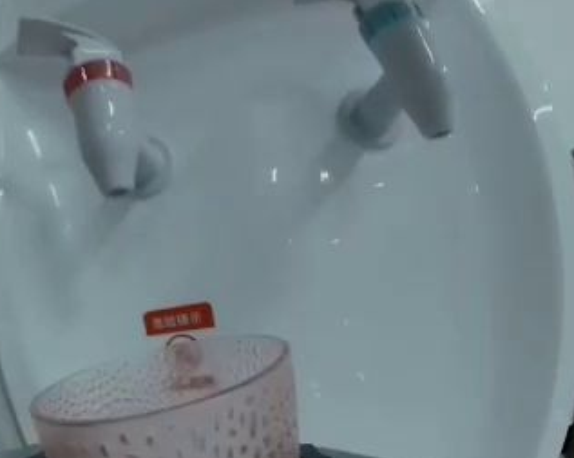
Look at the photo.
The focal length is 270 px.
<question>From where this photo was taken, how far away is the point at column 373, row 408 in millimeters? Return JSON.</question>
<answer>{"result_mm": 123}</answer>
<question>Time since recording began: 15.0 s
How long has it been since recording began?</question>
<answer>It has been 15.0 s since recording began.</answer>
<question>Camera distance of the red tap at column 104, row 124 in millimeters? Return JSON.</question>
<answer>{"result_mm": 73}</answer>
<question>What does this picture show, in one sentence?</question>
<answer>It shows a pinkish speckled cup held or standing below the taps of what appears to be a white water dispenser.</answer>
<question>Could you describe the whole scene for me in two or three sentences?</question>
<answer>The view shows the glossy white front of what looks like a water dispenser, with two white taps, one with a red band and one with a blue-green band. Below the red-banded tap is a pinkish, translucent cup with a speckled pattern, and a small red label with white writing is on the panel just above the cup's rim.</answer>
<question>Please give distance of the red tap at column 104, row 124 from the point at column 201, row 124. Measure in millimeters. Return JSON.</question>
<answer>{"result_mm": 59}</answer>
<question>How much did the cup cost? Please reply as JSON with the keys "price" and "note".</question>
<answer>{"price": null, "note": "The cup's price can't be told from the photo."}</answer>
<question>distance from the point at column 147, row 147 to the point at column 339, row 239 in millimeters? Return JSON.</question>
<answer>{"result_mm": 95}</answer>
